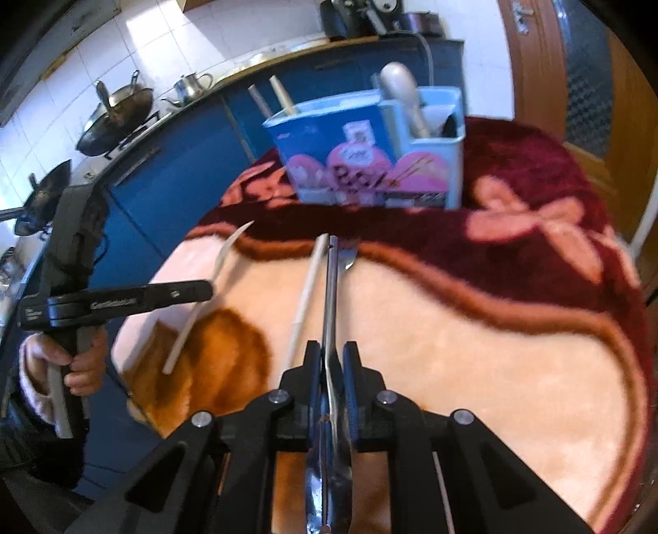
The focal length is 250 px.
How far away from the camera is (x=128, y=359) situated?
0.226m

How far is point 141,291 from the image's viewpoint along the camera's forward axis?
0.464ft

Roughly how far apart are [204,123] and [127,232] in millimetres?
362

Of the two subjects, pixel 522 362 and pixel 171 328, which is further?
pixel 171 328

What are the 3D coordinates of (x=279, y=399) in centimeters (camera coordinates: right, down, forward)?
(-1.7, 3.8, 7.7)

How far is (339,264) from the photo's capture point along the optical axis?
0.652 feet

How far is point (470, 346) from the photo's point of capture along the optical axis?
0.135 metres

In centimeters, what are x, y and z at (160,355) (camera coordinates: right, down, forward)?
(-17.6, 7.3, 21.2)

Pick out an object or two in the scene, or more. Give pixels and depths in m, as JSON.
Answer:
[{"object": "metal utensil handle", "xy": [331, 288], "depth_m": 0.165}, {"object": "beige fork", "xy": [183, 342], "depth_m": 0.210}, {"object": "box", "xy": [370, 156], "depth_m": 0.197}]

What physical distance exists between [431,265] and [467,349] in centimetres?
7.0

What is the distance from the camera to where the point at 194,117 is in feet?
1.552

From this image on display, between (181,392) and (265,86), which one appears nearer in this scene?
(181,392)

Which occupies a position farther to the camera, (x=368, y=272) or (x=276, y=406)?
(x=368, y=272)

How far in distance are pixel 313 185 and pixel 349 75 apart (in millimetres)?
700

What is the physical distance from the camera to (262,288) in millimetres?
220

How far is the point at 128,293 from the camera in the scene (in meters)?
0.131

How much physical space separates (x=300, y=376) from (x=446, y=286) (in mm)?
123

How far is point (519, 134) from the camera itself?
0.270 metres
